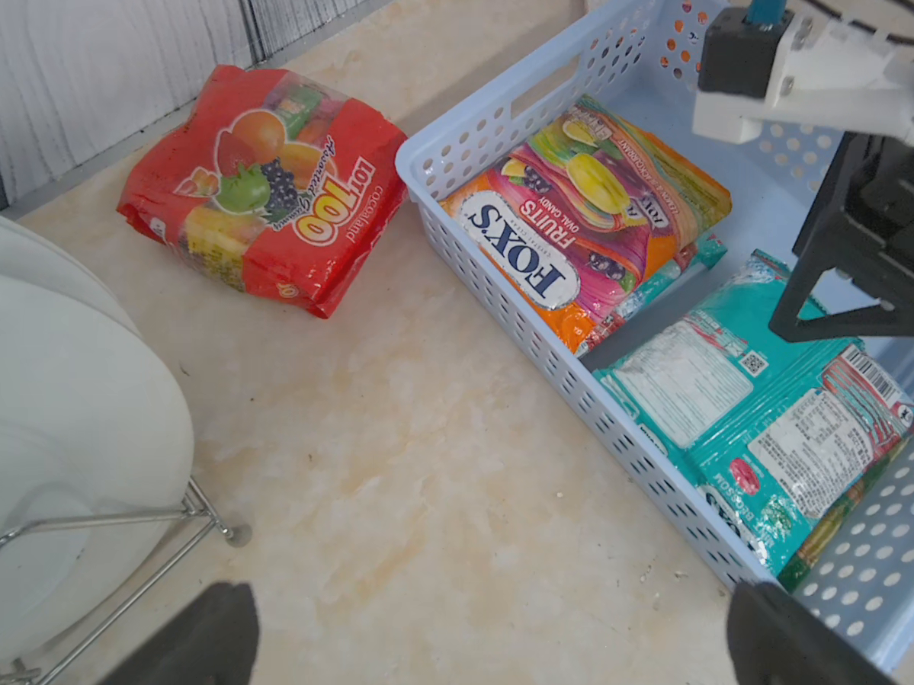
how far to the red candy bag @ (268, 188) from gripper tips in each direction
In cm, please.
left 13.4cm, then up 0.2cm, then forward 26.5cm
Along the direction of approach, how far does the teal candy bag @ (771, 417) lie ahead of the tips (cm)?
approximately 15.5cm
Does the teal candy bag @ (771, 417) appear on the right-hand side relative to the gripper?
yes
